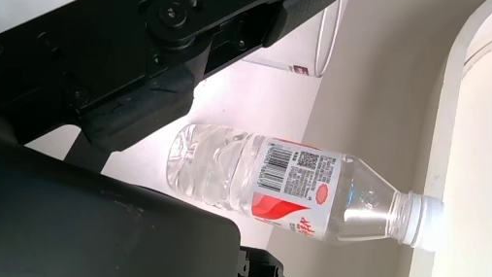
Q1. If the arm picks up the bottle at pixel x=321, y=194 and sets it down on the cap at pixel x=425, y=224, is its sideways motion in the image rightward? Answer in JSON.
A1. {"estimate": "yes"}

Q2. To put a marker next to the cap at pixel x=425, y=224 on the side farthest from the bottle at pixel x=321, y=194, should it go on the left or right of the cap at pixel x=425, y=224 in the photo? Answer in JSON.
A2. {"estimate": "right"}

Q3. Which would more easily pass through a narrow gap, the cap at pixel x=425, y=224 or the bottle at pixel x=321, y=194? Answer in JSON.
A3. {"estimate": "the cap"}

